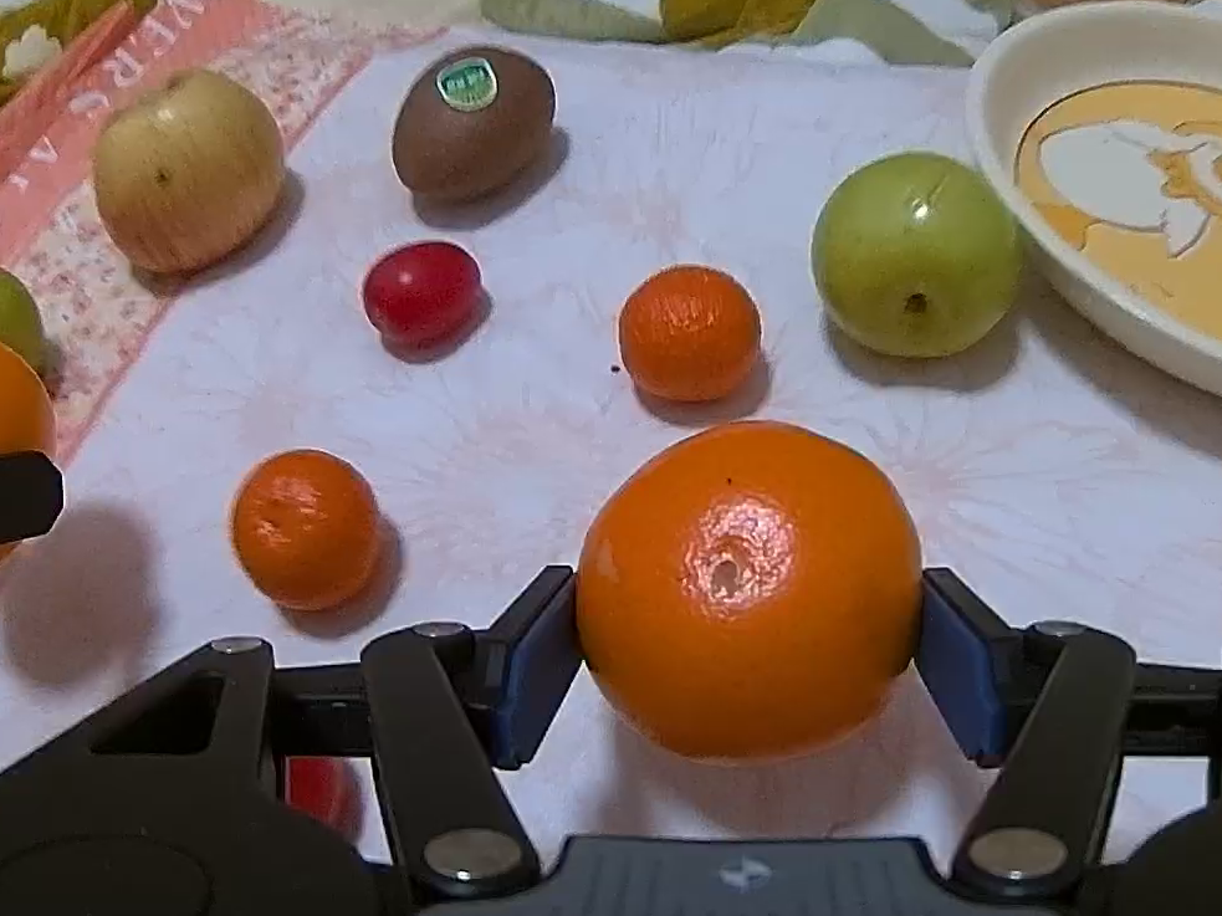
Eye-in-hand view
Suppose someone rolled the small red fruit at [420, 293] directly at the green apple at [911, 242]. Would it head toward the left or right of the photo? right
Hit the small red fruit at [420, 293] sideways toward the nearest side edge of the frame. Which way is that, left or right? left
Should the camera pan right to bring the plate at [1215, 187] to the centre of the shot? yes
